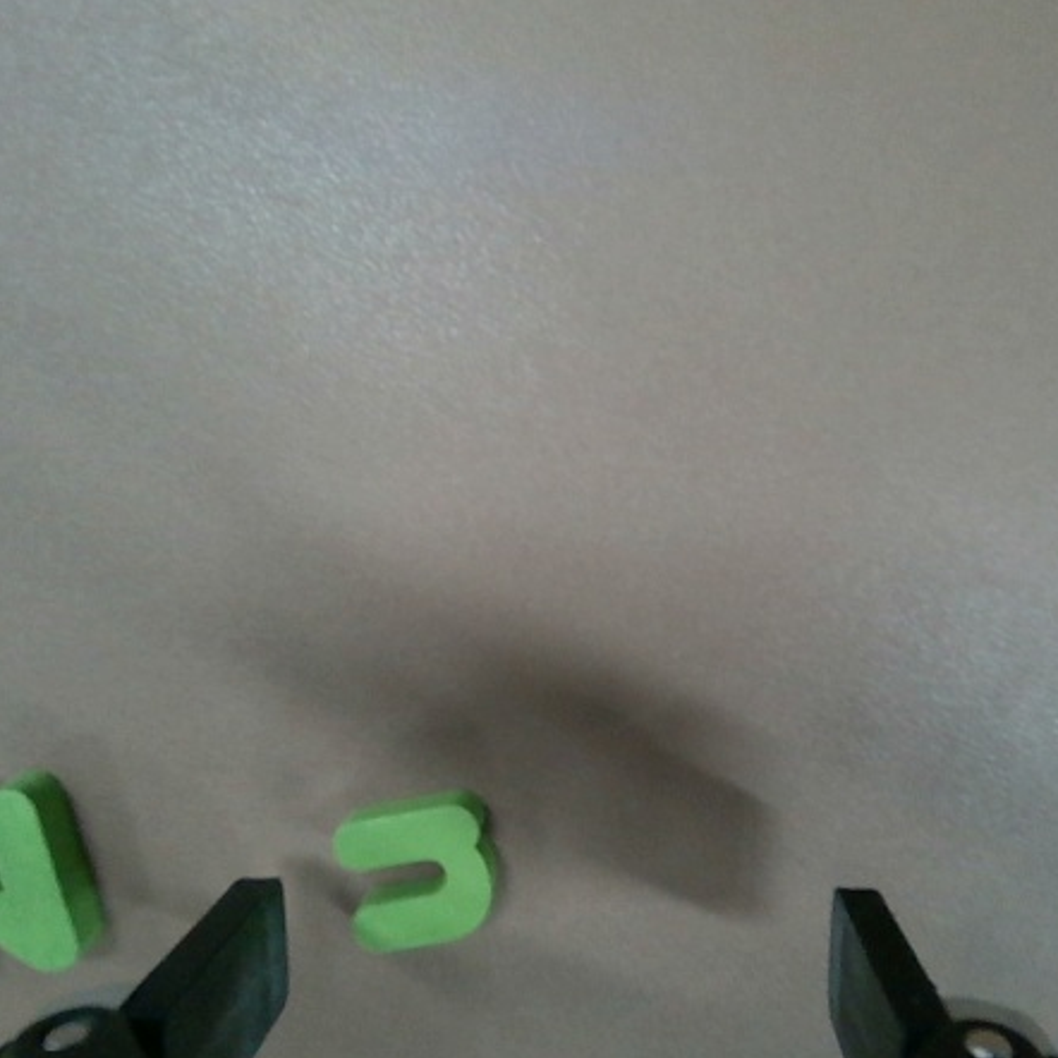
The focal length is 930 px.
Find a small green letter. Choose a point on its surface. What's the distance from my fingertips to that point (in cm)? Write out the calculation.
Where the fingertips would meet: at (559, 930), depth ~ 16.4 cm
Small green letter: at (410, 915), depth ~ 15.4 cm
Forward = object depth - fingertip depth = 15.4 - 16.4 = -1.0 cm
Right of the fingertips ~ -2.4 cm
Down from the fingertips ~ -0.6 cm
Total distance = sqrt(forward**2 + right**2 + down**2) = sqrt((-1.0)**2 + (-2.4)**2 + (-0.6)**2) = 2.7 cm
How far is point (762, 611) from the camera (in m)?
0.16
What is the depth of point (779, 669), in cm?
16.0
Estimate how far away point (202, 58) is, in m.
0.14
